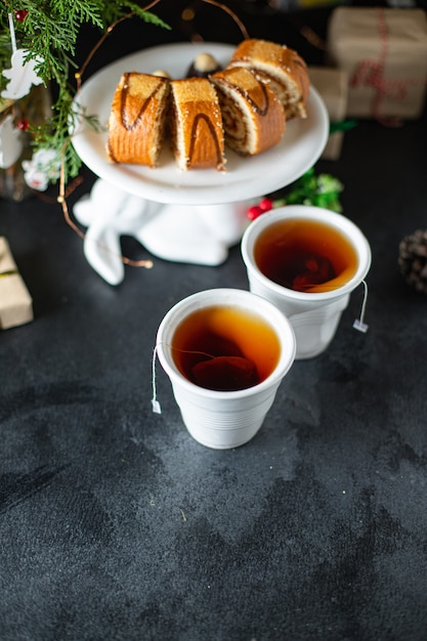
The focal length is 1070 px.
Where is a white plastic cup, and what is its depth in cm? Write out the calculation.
Location: (224, 406)
Endpoints: (220, 449), (228, 289)
Apparent size = √((228 - 220)² + (449 - 289)²) = 160 px
Actual size ≈ 10.4 cm
Depth = focal length × actual size / apparent size = 1070 × 10.4 / 160 = 69.5 cm
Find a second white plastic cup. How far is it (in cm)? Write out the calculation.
Location: (298, 303)
Endpoints: (294, 205), (321, 352)
Apparent size = √((321 - 294)² + (352 - 205)²) = 149 px
Actual size ≈ 10.5 cm
Depth = focal length × actual size / apparent size = 1070 × 10.5 / 149 = 75.4 cm
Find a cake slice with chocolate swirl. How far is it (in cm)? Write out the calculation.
Location: (138, 119)
Endpoints: (130, 163), (146, 74)
Apparent size = √((146 - 130)² + (163 - 74)²) = 90 px
Actual size ≈ 6.5 cm
Depth = focal length × actual size / apparent size = 1070 × 6.5 / 90 = 77.3 cm
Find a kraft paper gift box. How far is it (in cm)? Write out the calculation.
Location: (332, 102)
Endpoints: (329, 68), (337, 159)
Apparent size = √((337 - 329)² + (159 - 68)²) = 91 px
Actual size ≈ 7.8 cm
Depth = focal length × actual size / apparent size = 1070 × 7.8 / 91 = 91.7 cm
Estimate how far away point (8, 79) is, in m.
0.765
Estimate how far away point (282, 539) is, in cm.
70.2
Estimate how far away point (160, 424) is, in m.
0.758
